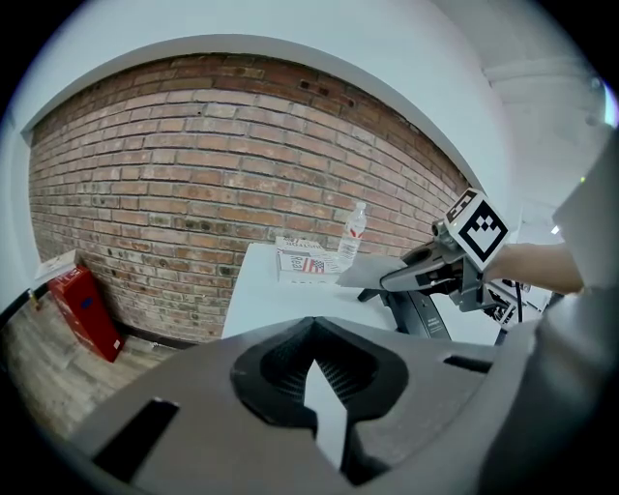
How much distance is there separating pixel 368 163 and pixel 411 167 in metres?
0.276

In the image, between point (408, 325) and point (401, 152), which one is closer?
point (408, 325)

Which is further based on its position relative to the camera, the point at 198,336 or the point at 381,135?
the point at 198,336

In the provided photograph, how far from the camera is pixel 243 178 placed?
1.473 feet

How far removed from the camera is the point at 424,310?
219 millimetres

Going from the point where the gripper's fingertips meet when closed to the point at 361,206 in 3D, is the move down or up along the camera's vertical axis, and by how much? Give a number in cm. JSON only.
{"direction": "up", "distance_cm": 19.3}

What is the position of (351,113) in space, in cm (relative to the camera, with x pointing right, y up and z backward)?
(16.2, 53.1, -45.0)

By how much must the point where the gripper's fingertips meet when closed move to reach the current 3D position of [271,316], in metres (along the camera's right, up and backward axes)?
(-0.076, -0.068, -0.123)

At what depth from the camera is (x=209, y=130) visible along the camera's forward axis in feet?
1.167

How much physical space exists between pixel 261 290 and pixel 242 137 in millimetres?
490

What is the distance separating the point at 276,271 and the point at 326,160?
0.436 metres

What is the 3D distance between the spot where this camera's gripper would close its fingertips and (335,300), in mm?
223

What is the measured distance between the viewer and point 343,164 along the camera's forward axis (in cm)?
52.2

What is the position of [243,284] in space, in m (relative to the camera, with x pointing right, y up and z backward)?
(-0.145, -0.082, -0.293)

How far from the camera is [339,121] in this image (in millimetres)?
455

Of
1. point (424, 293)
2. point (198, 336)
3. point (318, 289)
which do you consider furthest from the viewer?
point (198, 336)

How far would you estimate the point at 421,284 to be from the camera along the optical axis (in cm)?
17.2

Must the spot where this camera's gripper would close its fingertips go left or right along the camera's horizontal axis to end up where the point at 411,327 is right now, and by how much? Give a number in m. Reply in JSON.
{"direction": "right", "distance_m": 0.153}

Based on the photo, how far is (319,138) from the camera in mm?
464

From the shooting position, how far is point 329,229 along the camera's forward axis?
0.602m

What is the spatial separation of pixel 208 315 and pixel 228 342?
759 mm

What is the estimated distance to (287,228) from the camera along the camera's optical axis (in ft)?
1.815

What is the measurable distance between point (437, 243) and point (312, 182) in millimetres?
448

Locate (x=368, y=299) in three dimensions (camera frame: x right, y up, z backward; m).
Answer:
(0.133, -0.123, -0.316)

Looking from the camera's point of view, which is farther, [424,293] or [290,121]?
[290,121]

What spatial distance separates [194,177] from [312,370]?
0.619m

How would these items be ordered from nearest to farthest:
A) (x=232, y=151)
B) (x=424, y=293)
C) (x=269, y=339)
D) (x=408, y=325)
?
(x=269, y=339) < (x=408, y=325) < (x=424, y=293) < (x=232, y=151)
